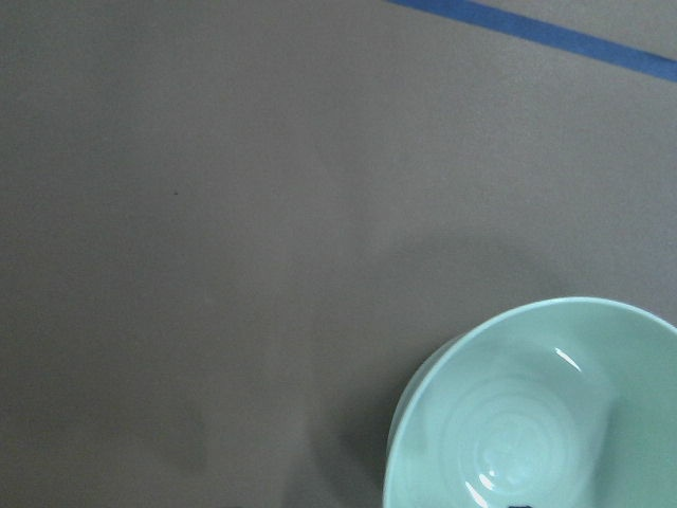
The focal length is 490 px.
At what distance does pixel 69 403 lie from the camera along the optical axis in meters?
0.171

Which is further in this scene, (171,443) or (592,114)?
(592,114)

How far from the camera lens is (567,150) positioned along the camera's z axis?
0.201 metres

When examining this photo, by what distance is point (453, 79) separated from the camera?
0.649 feet

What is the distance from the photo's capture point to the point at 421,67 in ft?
0.645

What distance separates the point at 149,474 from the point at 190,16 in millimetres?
169

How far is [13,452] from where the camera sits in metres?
0.168

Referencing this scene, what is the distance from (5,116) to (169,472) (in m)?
0.140

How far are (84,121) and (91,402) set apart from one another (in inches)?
3.98

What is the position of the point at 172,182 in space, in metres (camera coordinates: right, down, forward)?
(-0.061, -0.027, 0.181)

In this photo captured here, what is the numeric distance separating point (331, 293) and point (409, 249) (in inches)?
1.37

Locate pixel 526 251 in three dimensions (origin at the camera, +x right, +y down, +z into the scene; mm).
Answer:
(75, -2, 196)

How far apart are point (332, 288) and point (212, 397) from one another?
5.9cm

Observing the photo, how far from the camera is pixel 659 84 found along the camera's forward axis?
0.209 metres

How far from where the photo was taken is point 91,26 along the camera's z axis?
0.183 meters

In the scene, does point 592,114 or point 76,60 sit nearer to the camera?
point 76,60

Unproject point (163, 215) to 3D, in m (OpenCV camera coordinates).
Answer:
(-0.064, -0.015, 0.180)

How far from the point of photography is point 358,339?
185 millimetres

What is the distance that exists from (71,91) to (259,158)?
2.84 inches

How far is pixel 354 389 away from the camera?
18.4 centimetres
